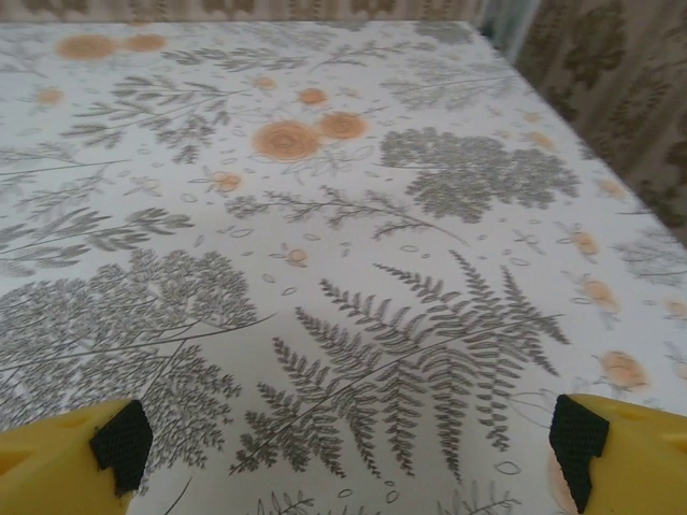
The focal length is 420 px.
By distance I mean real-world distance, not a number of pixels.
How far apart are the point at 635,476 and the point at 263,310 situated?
149 millimetres

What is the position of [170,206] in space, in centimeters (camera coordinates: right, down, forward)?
(-9.2, -2.7, 22.3)

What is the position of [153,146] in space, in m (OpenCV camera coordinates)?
(-0.114, -0.066, 0.251)

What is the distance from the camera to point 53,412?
0.506ft

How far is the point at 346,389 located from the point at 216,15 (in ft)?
1.231

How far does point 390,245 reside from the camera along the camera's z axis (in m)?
0.222

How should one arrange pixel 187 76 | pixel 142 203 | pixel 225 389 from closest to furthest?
pixel 225 389 → pixel 142 203 → pixel 187 76

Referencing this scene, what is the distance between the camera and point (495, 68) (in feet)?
1.184

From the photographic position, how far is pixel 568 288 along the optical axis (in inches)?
8.51

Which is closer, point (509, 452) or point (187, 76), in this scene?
point (509, 452)

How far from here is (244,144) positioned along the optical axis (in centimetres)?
26.1

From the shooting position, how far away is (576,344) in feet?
0.641

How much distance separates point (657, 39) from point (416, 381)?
32.7 centimetres

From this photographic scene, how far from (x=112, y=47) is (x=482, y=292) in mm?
320

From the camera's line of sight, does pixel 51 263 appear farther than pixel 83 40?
No

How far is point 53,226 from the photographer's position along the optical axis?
0.207 metres

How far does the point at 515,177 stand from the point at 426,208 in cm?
7.2

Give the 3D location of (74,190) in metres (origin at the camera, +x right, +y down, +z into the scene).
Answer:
(-0.143, -0.035, 0.223)

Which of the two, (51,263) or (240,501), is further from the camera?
(51,263)

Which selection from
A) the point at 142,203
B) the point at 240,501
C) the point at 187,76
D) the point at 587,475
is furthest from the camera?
the point at 187,76

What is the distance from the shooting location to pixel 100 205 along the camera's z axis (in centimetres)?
21.8

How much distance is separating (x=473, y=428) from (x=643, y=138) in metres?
0.299

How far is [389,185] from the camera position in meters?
0.251
